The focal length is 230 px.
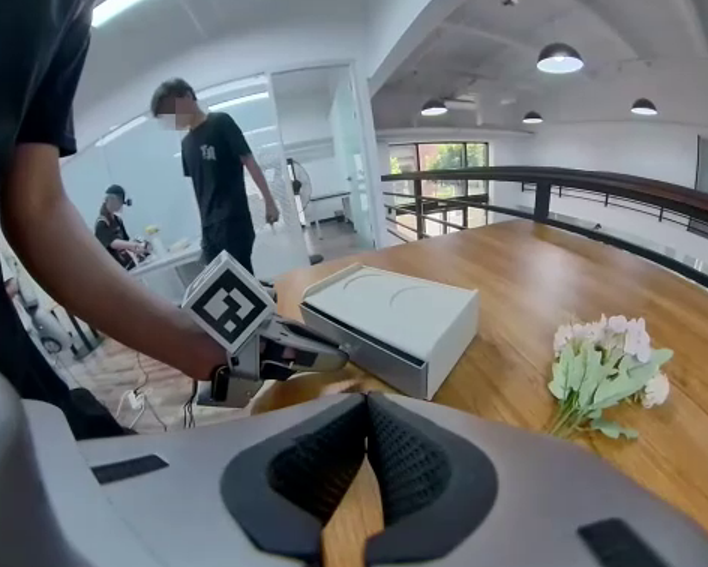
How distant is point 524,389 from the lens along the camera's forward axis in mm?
232

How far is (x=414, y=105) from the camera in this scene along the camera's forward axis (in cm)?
413.1

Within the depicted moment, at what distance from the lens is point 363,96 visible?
7.247 ft

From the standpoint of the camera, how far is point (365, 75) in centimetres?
210.4

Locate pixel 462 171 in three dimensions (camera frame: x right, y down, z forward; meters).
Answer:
(0.711, -0.740, 1.312)

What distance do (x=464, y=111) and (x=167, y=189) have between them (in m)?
5.921

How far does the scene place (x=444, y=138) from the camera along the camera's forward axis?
16.203ft

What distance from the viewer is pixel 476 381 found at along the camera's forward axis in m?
0.266

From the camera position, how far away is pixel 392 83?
378.7 centimetres

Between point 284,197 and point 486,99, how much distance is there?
506.8cm

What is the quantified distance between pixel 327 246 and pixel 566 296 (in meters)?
3.723

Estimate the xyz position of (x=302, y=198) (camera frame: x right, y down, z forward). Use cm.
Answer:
(-71.7, -116.1, 298.2)

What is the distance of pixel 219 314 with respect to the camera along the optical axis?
0.190m

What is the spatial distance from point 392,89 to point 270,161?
137.69 inches

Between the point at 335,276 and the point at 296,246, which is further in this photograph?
the point at 296,246

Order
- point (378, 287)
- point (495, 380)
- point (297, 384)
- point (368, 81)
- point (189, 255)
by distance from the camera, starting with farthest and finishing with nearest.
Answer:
1. point (368, 81)
2. point (189, 255)
3. point (378, 287)
4. point (297, 384)
5. point (495, 380)

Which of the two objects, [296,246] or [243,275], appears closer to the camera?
[243,275]

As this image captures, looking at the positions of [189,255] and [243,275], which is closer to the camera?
[243,275]

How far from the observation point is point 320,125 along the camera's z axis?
334.9cm

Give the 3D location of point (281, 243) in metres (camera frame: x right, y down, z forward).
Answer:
(-0.933, -0.506, 2.826)

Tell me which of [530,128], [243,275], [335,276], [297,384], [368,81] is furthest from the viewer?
[530,128]

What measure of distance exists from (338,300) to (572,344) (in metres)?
0.345

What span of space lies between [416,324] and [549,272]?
0.443 metres
